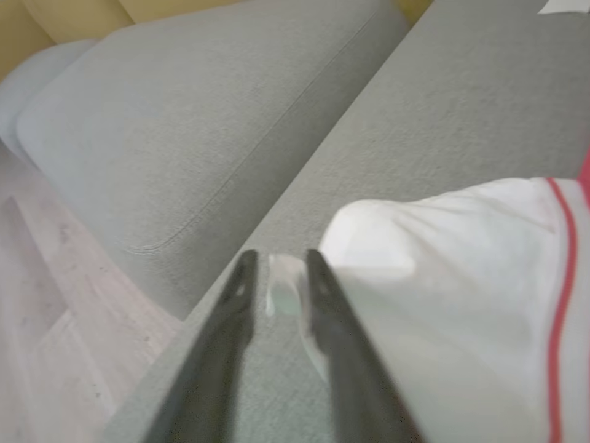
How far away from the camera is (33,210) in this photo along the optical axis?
1.286 meters

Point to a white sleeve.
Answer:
[441, 246]

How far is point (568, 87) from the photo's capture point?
0.183 m

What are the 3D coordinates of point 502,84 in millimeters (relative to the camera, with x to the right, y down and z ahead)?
(140, -92, 207)

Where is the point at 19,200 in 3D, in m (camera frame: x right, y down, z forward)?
(-1.384, -0.107, 1.409)

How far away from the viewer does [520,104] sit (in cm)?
19.0

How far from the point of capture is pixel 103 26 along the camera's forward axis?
3.925 ft

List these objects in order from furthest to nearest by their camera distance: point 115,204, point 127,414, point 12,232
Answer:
point 12,232
point 115,204
point 127,414

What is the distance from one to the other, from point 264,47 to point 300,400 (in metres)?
0.446

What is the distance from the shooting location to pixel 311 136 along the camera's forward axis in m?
0.384

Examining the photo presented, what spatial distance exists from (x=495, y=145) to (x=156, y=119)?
40.8 centimetres

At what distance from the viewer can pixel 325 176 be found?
239mm

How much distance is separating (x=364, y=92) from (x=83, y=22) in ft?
5.287

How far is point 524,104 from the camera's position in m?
0.189

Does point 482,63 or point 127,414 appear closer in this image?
point 127,414

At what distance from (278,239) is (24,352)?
1021 mm

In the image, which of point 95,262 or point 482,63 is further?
point 95,262

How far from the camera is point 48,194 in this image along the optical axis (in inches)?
51.47
